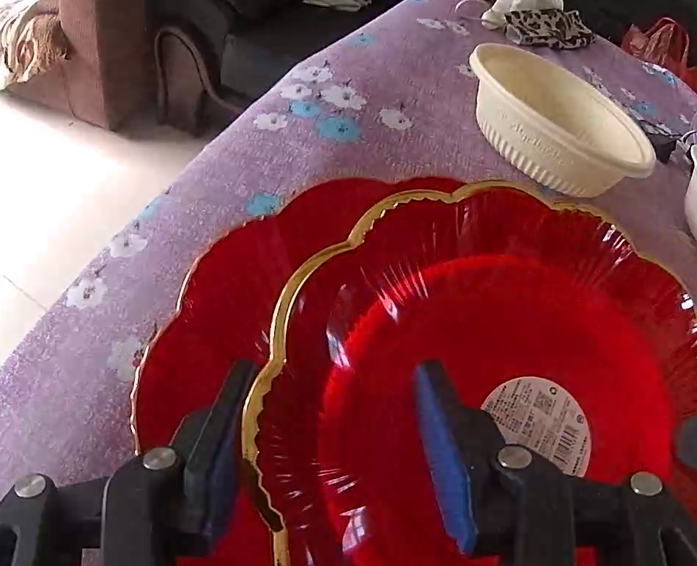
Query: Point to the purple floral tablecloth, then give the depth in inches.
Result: (312, 105), 10 in
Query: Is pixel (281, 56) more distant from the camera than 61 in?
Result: No.
